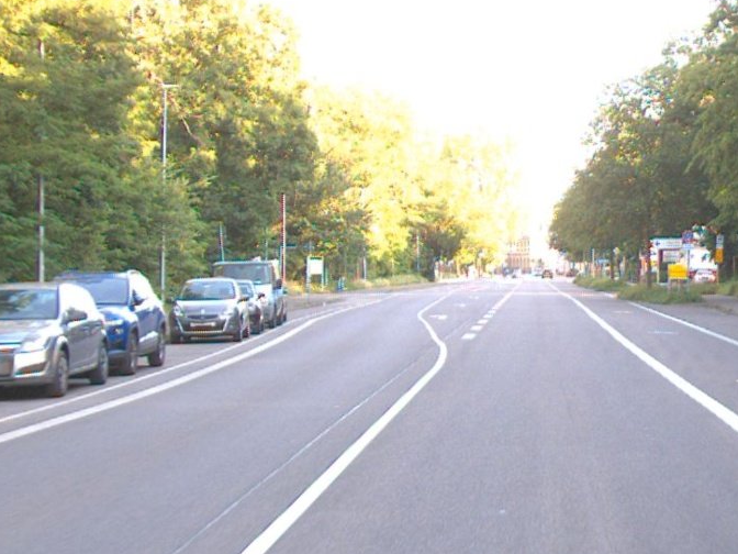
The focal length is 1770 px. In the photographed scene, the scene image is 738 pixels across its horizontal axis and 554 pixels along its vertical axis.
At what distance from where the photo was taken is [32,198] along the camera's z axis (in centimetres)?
5216

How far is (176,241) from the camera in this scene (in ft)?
246

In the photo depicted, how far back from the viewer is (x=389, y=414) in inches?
766

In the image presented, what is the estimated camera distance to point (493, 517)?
11356mm

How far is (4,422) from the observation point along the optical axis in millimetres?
20879

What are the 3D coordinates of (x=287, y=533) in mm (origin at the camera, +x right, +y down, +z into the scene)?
(-482, 1458, 10742)

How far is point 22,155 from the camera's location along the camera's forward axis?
47.0 m

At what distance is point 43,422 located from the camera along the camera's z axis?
2071 centimetres

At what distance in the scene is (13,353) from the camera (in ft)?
77.4

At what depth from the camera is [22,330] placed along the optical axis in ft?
79.3
